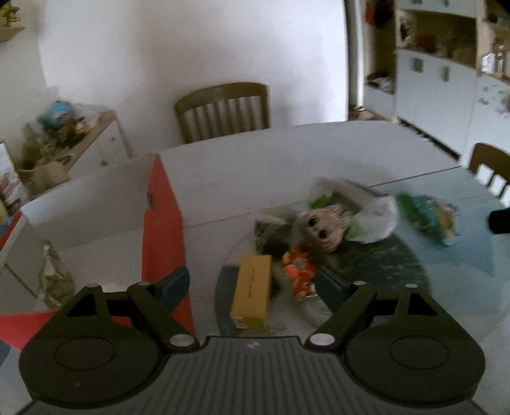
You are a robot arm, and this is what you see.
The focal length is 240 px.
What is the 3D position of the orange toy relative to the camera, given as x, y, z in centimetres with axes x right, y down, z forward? (4.5, 5.7, 22.0)
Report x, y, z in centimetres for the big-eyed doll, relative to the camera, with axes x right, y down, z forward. (7.5, 1.5, 24.9)
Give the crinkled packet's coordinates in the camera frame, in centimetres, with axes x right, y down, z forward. (-25.0, 8.2, 21.4)
